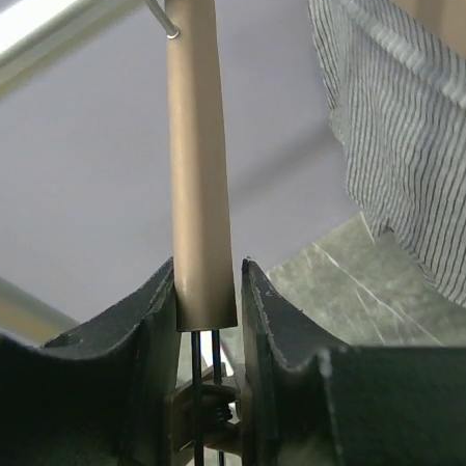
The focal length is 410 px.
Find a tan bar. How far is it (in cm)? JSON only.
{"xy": [201, 214], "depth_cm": 12.3}
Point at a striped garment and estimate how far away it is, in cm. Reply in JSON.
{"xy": [457, 169], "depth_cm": 27.0}
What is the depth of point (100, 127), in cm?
38.0
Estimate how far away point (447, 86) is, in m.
0.22
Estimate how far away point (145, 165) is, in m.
0.43
